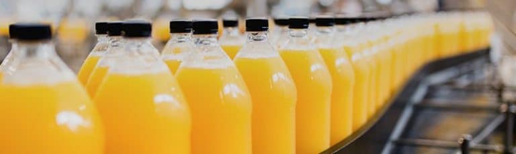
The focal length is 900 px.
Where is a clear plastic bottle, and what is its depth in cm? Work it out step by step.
Location: (338, 78)
Edges: (327, 16), (345, 137)
Span in pixels = √((345 − 327)² + (137 − 16)²) = 122 px
Actual span ≈ 21.4 cm
Distance = focal length × actual span ÷ span in pixels = 900 × 21.4 ÷ 122 = 157.9 cm
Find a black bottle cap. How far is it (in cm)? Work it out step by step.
Location: (33, 31)
Edges: (15, 31), (51, 31)
Span in pixels = 51 − 15 = 36 px
Actual span ≈ 4.0 cm
Distance = focal length × actual span ÷ span in pixels = 900 × 4.0 ÷ 36 = 100.0 cm
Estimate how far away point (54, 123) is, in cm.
101.3
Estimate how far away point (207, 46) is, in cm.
123.9
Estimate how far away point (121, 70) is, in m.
1.131
